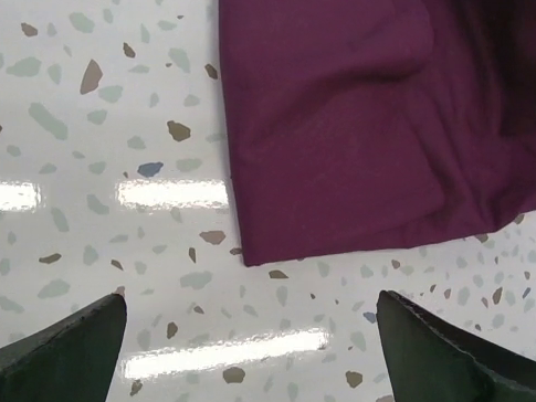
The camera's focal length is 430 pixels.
Operator: how far forward along the gripper's pointing direction is the cloth at (417, 101) relative to the finger tips
A rough figure will do.
Robot: 27 centimeters
Operator: Must the jaws be moved left so they line up with the cloth at (417, 101)? Answer yes or no.
Robot: no
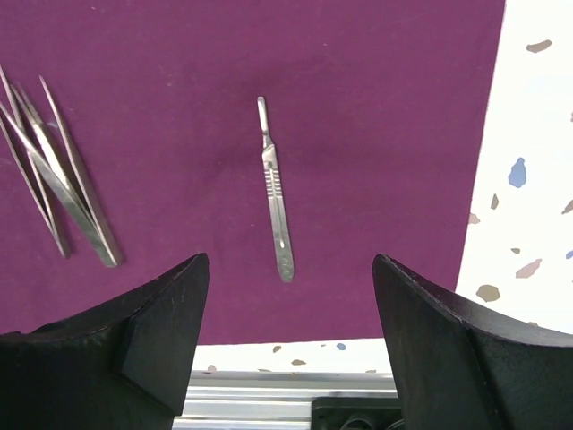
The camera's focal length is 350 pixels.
Operator: how far forward along the gripper's pointing direction is the thin silver instrument at (285, 263) relative to the finger tips
A rough figure will do.
Robot: 6 centimeters
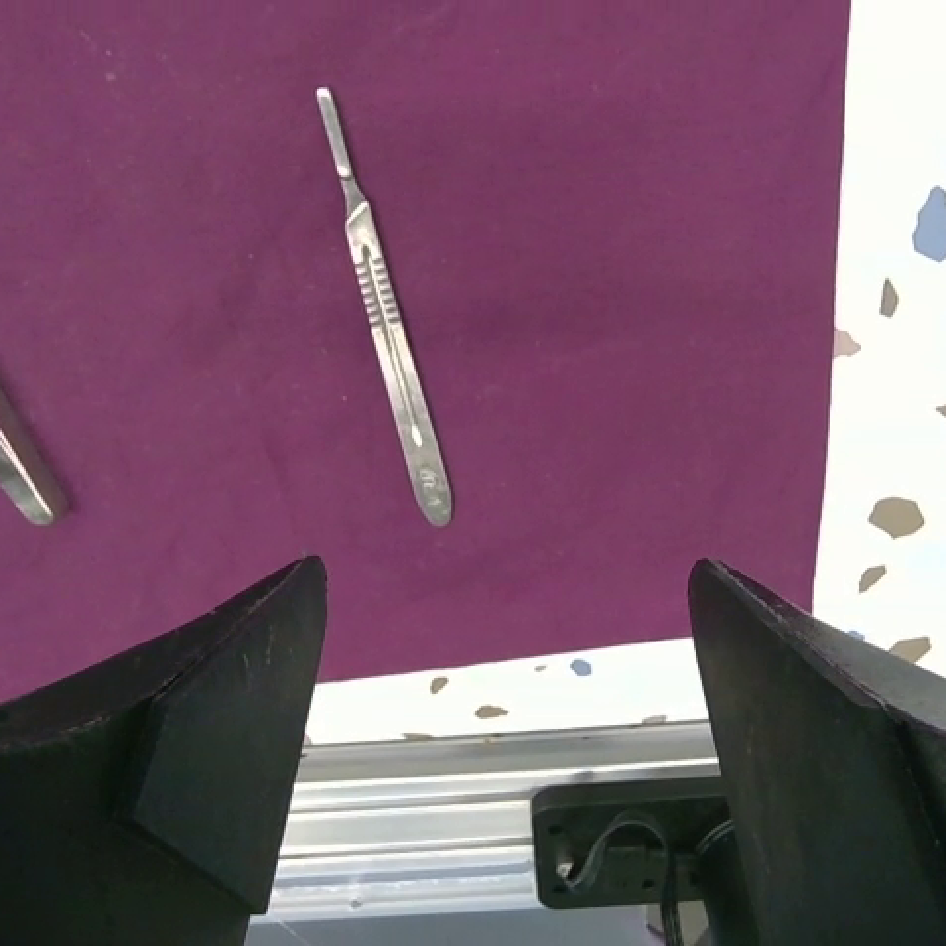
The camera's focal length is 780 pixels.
Operator: how far forward along the gripper's pointing direction is the cloth at (602, 182) relative to the finger tips
A rough figure will do.
Robot: 12 centimeters
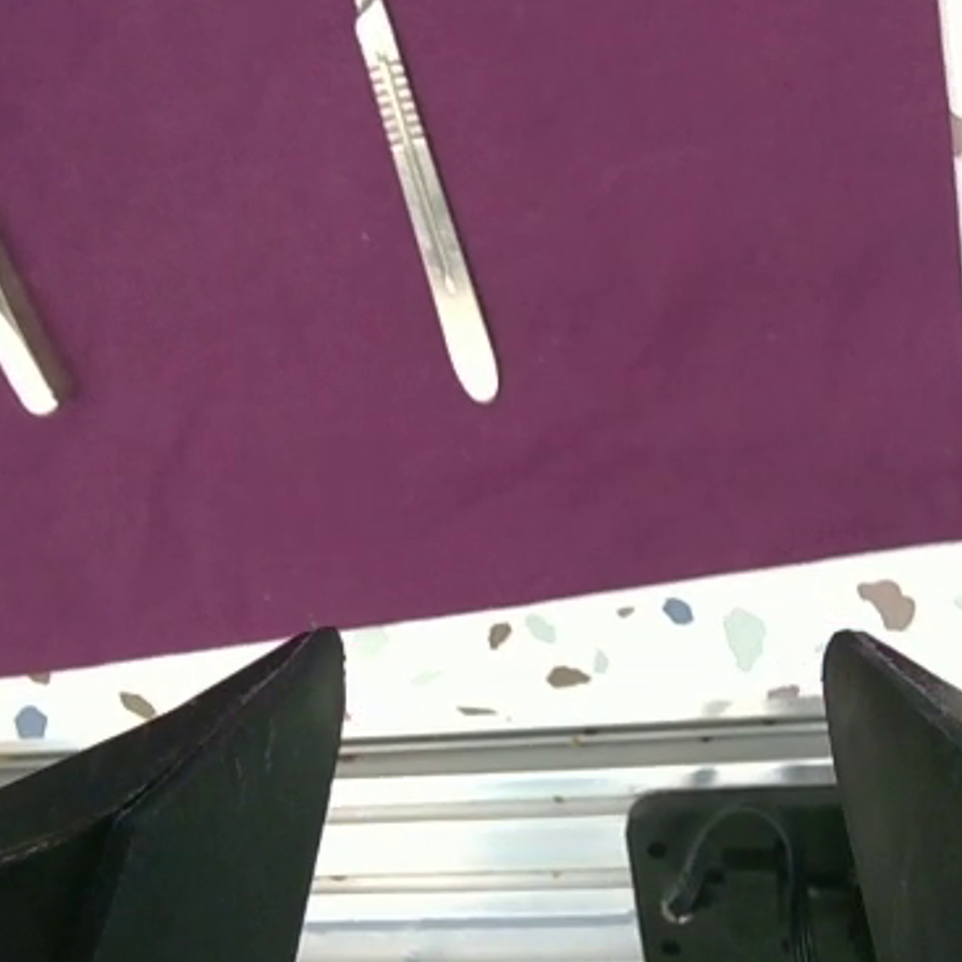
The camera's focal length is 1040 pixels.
Operator: how far forward along the gripper's pointing direction is the thin silver instrument at (399, 111) relative to the finger tips
A rough figure will do.
Robot: 17 centimeters
